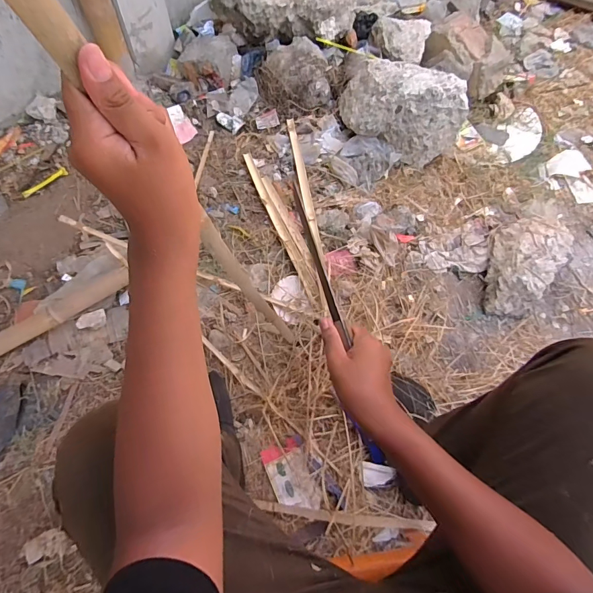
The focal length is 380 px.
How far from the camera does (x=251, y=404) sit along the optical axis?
0.840 m

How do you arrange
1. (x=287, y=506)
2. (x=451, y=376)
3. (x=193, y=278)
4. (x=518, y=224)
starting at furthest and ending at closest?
(x=518, y=224), (x=451, y=376), (x=287, y=506), (x=193, y=278)

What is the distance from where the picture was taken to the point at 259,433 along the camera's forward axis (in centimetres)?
81.9

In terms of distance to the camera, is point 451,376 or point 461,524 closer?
point 461,524

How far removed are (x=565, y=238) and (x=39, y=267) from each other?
1337 mm

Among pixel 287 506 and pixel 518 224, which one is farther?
pixel 518 224

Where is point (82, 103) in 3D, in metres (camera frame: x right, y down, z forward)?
(-0.129, -0.117, 0.216)

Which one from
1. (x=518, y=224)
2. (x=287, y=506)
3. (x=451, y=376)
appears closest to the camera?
(x=287, y=506)

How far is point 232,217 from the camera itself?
3.425ft

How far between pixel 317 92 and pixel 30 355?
1.064 m

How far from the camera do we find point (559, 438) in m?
0.407

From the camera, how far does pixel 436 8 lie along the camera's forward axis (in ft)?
4.305

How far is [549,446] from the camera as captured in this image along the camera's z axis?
1.346ft

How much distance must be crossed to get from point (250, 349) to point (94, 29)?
41.77 inches

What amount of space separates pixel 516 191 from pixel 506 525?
1.042 metres

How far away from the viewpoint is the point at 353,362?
1.529 ft

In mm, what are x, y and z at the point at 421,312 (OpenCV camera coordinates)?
(299, 35, 954)

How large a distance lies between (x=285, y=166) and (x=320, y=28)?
0.475 metres

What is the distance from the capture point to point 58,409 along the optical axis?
0.809 meters

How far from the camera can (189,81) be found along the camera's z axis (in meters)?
1.276

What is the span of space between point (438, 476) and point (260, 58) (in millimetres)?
1315

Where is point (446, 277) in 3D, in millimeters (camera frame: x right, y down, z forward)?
(389, -55, 1025)

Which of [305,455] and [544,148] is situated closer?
[305,455]
